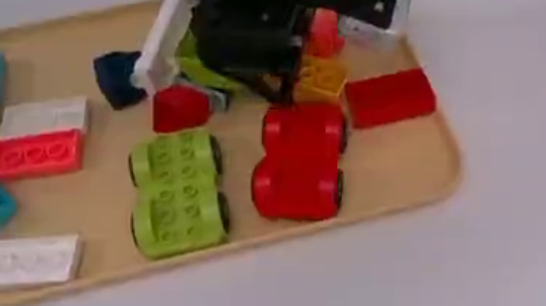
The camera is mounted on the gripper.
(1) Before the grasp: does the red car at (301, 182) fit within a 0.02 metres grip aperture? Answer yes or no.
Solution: no
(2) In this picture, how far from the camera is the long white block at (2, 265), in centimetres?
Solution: 37.9 centimetres
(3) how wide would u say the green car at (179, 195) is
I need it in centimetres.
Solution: 5.7 centimetres
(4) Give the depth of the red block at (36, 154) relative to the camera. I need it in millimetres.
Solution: 433 millimetres
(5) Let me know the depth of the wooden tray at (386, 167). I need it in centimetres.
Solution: 43.3 centimetres
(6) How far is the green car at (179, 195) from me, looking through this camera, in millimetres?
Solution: 399 millimetres
